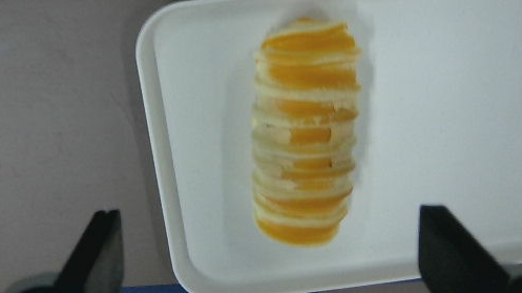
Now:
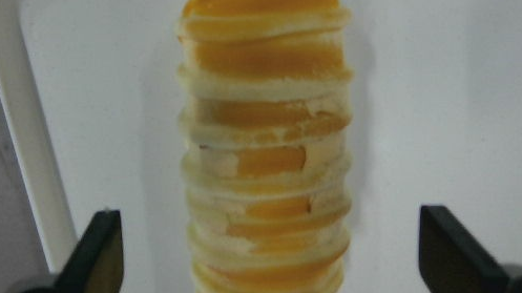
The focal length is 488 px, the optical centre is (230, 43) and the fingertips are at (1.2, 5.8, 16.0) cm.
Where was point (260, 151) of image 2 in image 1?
[304, 129]
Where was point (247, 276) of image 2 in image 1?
[291, 203]
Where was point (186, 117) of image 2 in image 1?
[259, 107]
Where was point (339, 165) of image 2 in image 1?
[350, 141]
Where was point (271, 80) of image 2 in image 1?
[314, 89]
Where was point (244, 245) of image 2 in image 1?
[290, 184]
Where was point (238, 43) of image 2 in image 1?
[296, 67]
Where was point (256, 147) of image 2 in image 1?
[303, 127]
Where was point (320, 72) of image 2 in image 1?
[342, 86]
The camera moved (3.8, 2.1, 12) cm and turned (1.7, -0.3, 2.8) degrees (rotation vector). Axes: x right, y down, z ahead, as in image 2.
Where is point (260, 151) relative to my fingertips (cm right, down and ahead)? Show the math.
Same point in image 1: (304, 129)
Lens distortion: small
With the camera's turn undone = (304, 129) rotated by (-1.7, 0.3, -2.8) degrees = (312, 140)
Shift in x = 312 - 260 = 52 px
Pixels from centre = 312 - 230 = 82 px
Depth = (focal length × move right - pixels from centre × move ahead) / shift = (488 × 3.8 - 82 × 12) / 52 = (1854.4 - 984) / 52 = 870.4 / 52 = 16.7 cm
Right of the camera = (x - centre x) × depth / focal length = (260 - 230) × 16.7 / 488 = 1.0 cm
Down from the camera = (y - centre y) × depth / focal length = (151 - 43) × 16.7 / 488 = 3.7 cm
Offset = (right, down, depth) - fingertips = (1.0, 3.7, 16.7) - (1.2, 5.8, 16.0) = (-0.2, -2.1, 0.7) cm
Between the fingers? no
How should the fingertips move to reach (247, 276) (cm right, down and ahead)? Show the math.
Same point in image 1: (291, 203)
Lens distortion: small
With the camera's turn undone = (291, 203) rotated by (-1.7, 0.3, -2.8) degrees = (302, 216)
Shift in y = 216 - 276 = -60 px
Pixels from centre = 216 - 43 = 173 px
Depth = (focal length × move down - pixels from centre × move ahead) / shift = (488 × 2.1 - 173 × 12) / (-60) = (1024.8 - 2076) / (-60) = -1051.2 / (-60) = 17.5 cm
Right of the camera = (x - centre x) × depth / focal length = (247 - 230) × 17.5 / 488 = 0.6 cm
Down from the camera = (y - centre y) × depth / focal length = (276 - 43) × 17.5 / 488 = 8.4 cm
Offset = (right, down, depth) - fingertips = (0.6, 8.4, 17.5) - (1.2, 5.8, 16.0) = (-0.6, 2.6, 1.5) cm
Between the fingers? no
